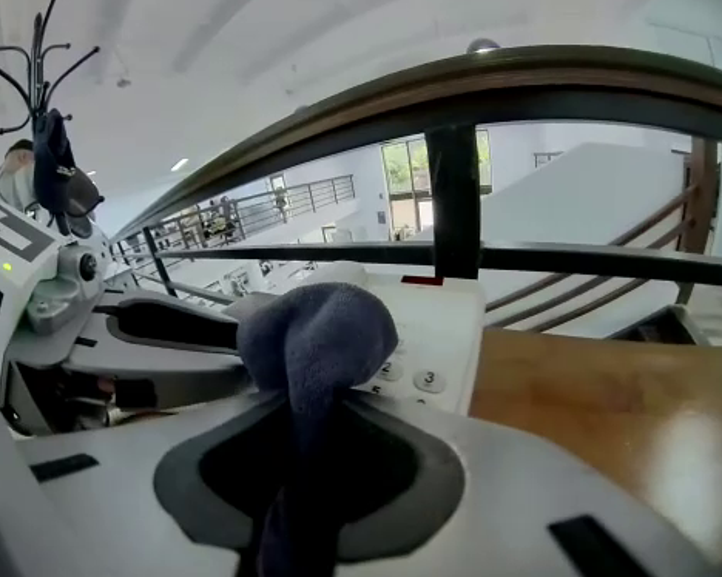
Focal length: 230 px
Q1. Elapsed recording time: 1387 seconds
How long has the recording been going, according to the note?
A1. It has been going for 1387 seconds.

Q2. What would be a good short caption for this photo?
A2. Gripper view beside an upper-level railing

Q3. Estimate the distance from the camera to the railing located at (465, 168). Use inches. Number only.
A3. 9.9

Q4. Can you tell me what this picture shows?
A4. A wide-angle view from a gripper shows a dark blue cloth held in front of a white keypad on a wooden surface, with dark railings and a bright, high-ceilinged interior beyond.

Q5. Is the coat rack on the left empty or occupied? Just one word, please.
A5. Occupied

Q6. I'm trying to figure out how much farther back pixel (431, 155) is than pixel (420, 88). Any idea? Use inches. Number only.
A6. 2.7

